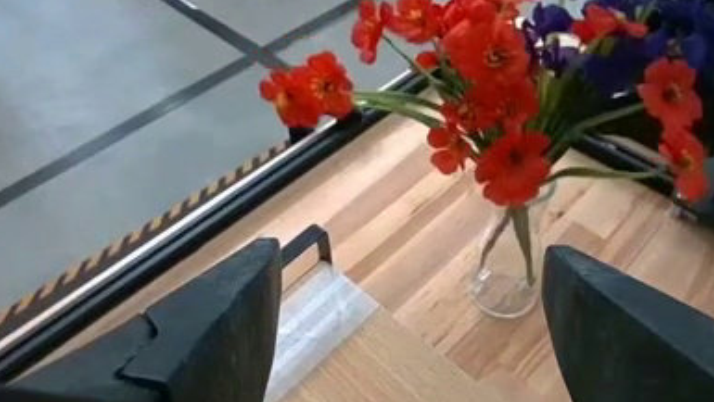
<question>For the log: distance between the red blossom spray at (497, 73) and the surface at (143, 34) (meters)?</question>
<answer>2.437 m.</answer>
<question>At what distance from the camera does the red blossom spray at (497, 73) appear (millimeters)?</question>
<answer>299 mm.</answer>
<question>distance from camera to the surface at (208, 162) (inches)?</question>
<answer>74.7 in.</answer>
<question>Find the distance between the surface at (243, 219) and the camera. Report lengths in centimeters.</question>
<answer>60.4 cm.</answer>
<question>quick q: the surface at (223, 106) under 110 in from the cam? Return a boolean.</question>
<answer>True</answer>
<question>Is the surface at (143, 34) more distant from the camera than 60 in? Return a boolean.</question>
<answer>True</answer>
